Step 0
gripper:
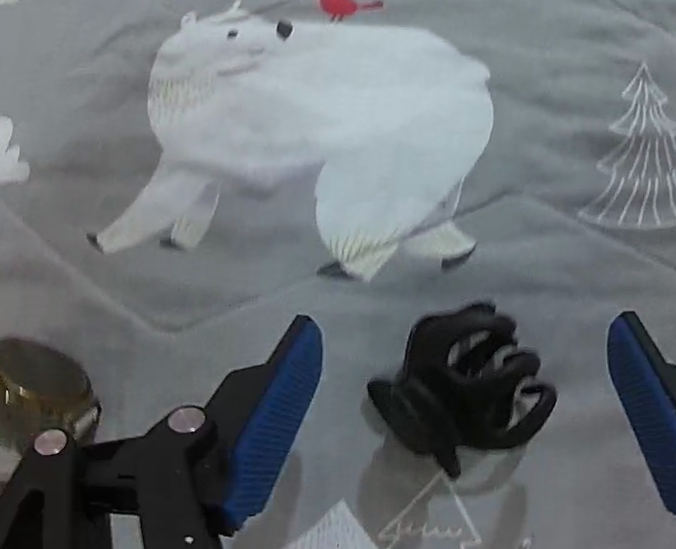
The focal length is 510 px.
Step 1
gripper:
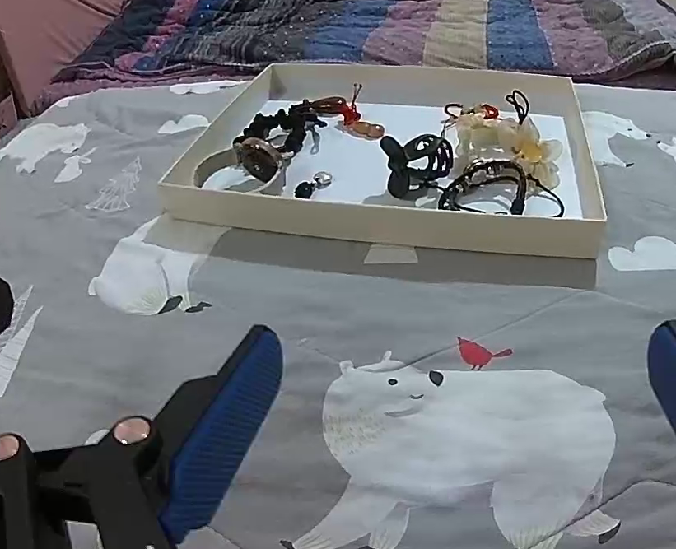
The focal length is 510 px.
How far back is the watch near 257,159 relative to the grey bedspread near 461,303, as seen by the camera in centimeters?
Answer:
roughly 9.6 cm
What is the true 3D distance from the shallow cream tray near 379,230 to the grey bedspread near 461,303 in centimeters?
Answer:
roughly 7.7 cm
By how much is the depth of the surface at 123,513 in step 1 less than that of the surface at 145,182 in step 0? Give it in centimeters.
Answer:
12.6 cm
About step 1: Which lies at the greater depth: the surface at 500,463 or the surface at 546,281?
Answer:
the surface at 546,281
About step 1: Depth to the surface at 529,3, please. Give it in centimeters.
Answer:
roughly 140.9 cm
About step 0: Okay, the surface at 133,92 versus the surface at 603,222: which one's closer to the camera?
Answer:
the surface at 603,222
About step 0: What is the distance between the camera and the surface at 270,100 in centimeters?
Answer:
roughly 19.5 cm
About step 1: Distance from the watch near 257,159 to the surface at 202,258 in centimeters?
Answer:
roughly 9.4 cm
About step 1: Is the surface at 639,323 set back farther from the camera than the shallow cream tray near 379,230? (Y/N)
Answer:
N
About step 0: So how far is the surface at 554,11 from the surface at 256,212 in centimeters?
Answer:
roughly 15.9 cm
